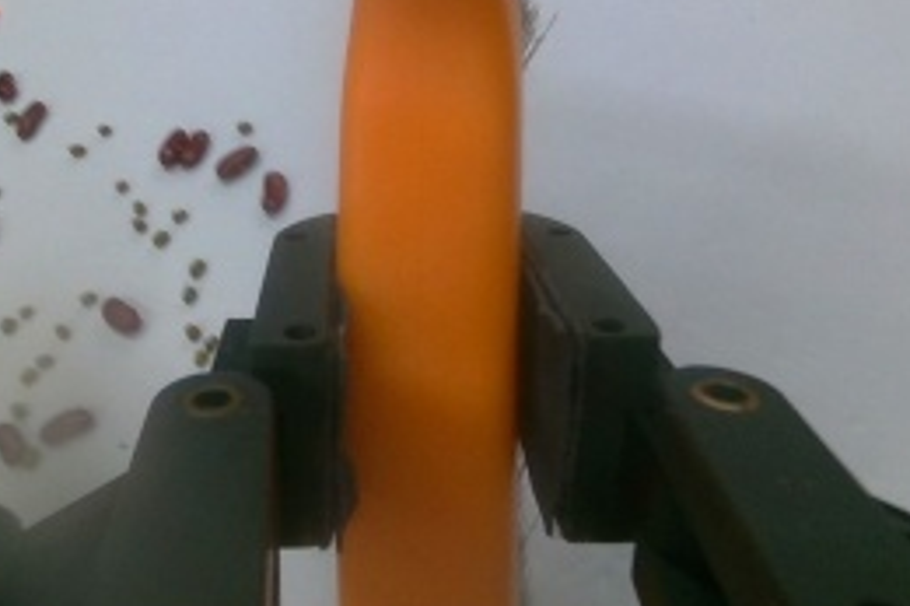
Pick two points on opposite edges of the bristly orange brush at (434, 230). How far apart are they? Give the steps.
True size ≈ 2.1 cm
Opposite edges: (337, 230), (516, 231)
Apparent size = √((516 - 337)² + (231 - 230)²) = 179 px
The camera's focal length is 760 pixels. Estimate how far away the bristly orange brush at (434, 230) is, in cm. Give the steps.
Depth = focal length × true size / apparent size = 760 × 2.1 / 179 = 8.9 cm
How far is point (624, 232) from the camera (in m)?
0.224
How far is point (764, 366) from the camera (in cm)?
19.5
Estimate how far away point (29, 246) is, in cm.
26.7
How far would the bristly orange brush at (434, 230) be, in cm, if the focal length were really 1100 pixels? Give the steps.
Depth = focal length × true size / apparent size = 1100 × 2.1 / 179 = 12.9 cm
